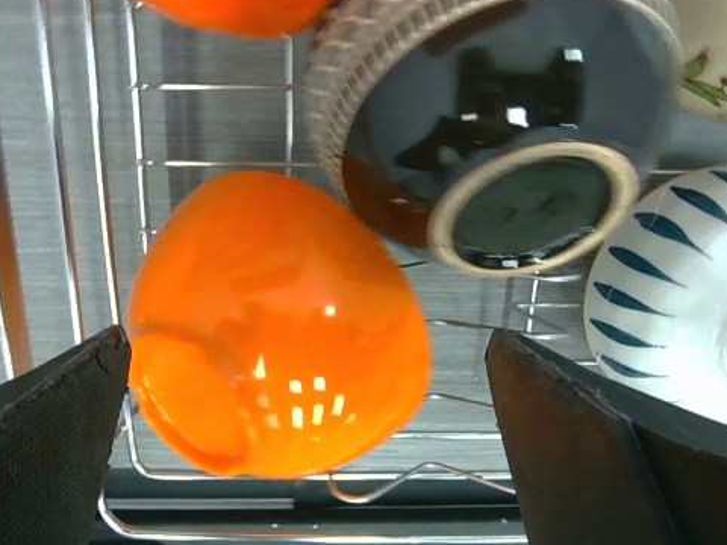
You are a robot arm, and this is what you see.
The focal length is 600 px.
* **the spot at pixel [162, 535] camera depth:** 31.5 centimetres
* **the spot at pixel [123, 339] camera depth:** 14.4 centimetres
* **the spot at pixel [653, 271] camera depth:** 23.2 centimetres
